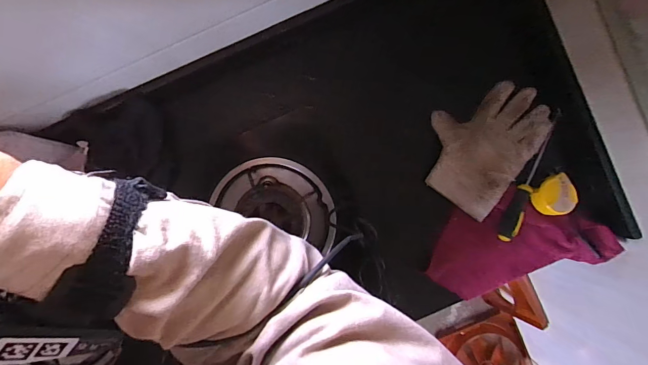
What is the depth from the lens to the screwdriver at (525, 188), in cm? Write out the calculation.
Opposite edges: (557, 108), (503, 241)
True size parallel to the image plane ≈ 25.6 cm
Apparent size = √((557 - 503)² + (241 - 108)²) = 144 px
Focal length ≈ 360 px
Distance = focal length × true size / apparent size = 360 × 25.6 / 144 = 64.0 cm
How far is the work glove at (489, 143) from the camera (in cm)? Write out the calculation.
Opposite edges: (533, 88), (447, 199)
True size parallel to the image plane ≈ 25.0 cm
Apparent size = √((533 - 447)² + (199 - 88)²) = 140 px
Distance = focal length × true size / apparent size = 360 × 25.0 / 140 = 64.3 cm
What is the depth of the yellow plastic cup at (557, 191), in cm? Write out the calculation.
Opposite edges: (530, 195), (578, 195)
True size parallel to the image plane ≈ 8.5 cm
Apparent size = 578 - 530 = 48 px
Distance = focal length × true size / apparent size = 360 × 8.5 / 48 = 63.8 cm
